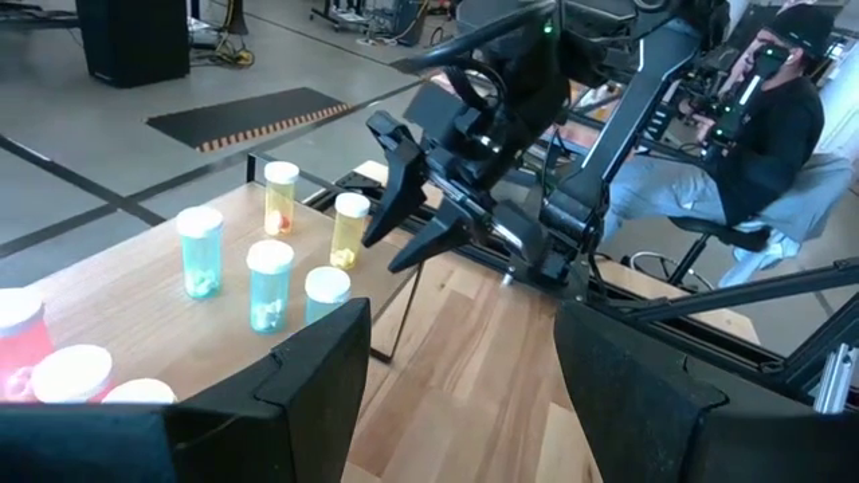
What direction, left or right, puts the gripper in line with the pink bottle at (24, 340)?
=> left
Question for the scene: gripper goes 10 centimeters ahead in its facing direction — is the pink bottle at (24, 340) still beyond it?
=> No
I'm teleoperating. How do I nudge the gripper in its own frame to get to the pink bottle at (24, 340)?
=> 20.1 centimeters to the left; 5.5 centimeters down; 7.7 centimeters forward
